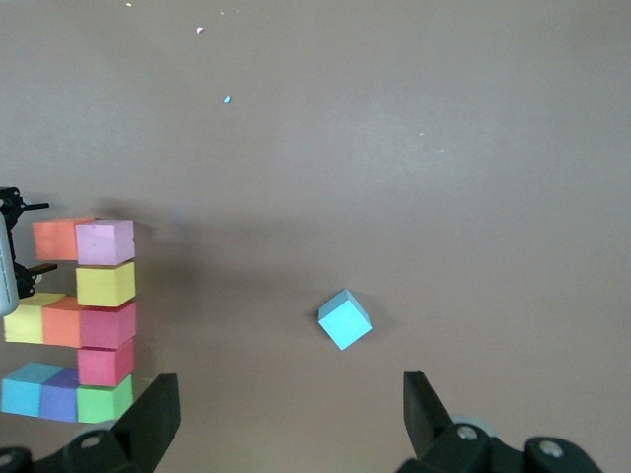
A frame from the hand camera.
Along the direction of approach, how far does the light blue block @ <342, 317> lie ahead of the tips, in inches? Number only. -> 15.8
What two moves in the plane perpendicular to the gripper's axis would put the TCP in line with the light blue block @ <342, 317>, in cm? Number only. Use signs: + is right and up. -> (5.2, -10.8)
